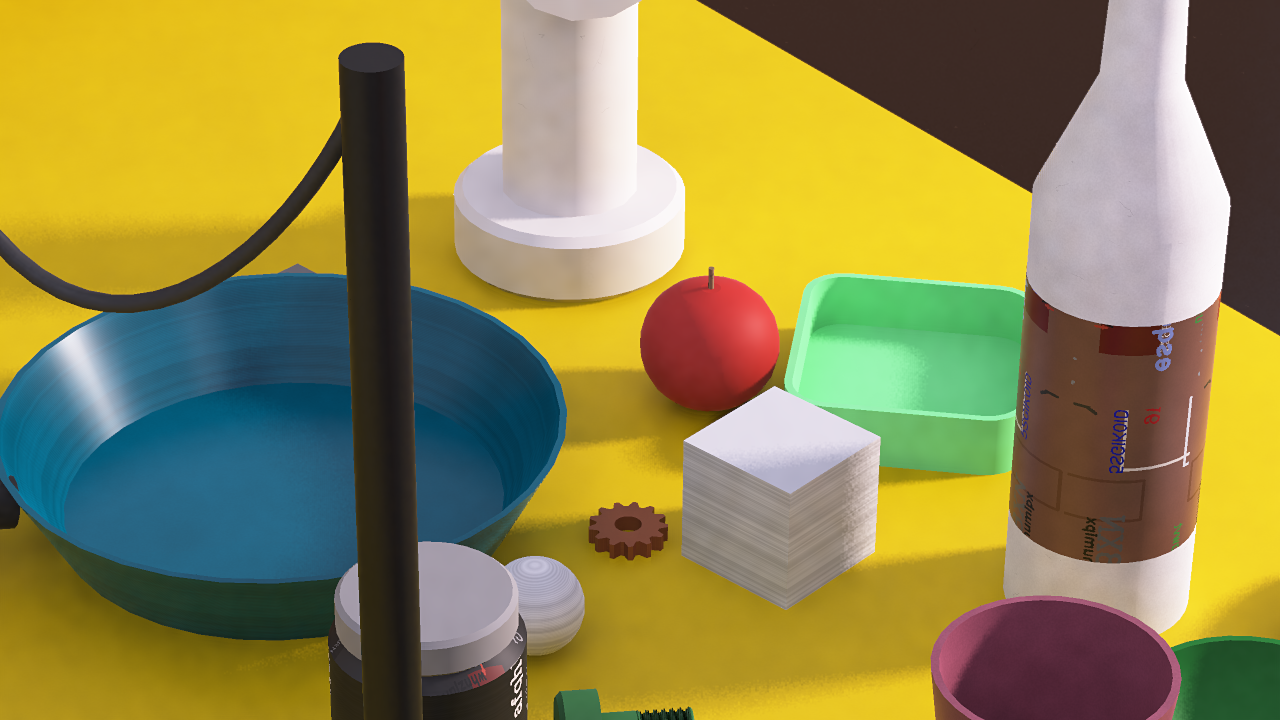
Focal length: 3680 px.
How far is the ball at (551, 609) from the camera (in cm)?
144.9
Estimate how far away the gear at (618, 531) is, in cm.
153.7
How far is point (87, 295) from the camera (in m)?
1.191
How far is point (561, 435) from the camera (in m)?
1.528
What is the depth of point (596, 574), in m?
1.521
